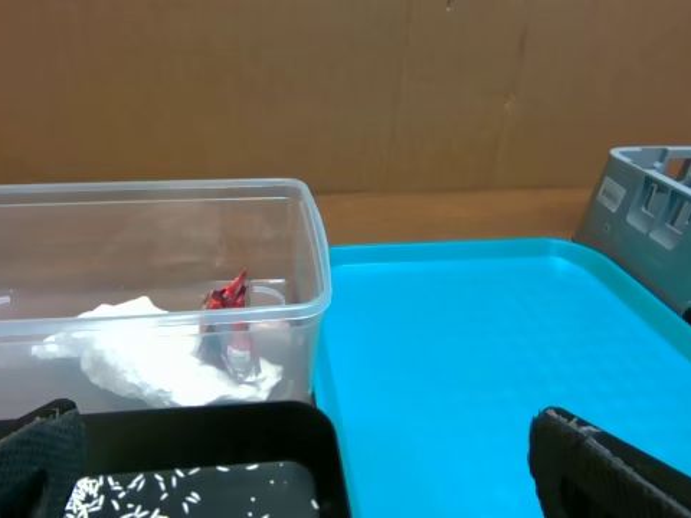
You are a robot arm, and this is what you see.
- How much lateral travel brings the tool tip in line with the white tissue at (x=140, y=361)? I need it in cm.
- Left 9.3 cm
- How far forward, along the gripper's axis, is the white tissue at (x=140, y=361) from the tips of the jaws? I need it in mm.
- 134 mm
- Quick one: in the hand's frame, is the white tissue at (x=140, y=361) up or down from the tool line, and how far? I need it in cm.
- Down 9.0 cm
